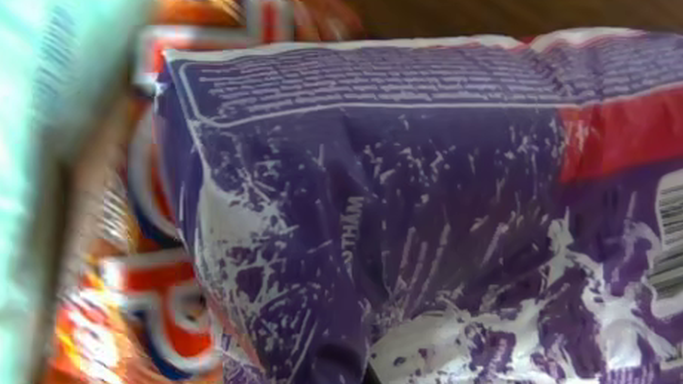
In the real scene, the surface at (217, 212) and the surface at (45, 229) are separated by 5.7 centimetres, point to point.
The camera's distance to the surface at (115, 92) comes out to 9.8 centimetres.
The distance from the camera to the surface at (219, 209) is 6.2 centimetres.
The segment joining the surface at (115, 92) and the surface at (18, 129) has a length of 2.3 centimetres.
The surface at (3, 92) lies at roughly 7.6 centimetres from the camera.
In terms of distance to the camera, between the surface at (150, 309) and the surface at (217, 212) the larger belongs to the surface at (150, 309).
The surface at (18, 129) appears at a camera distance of 7.8 centimetres.
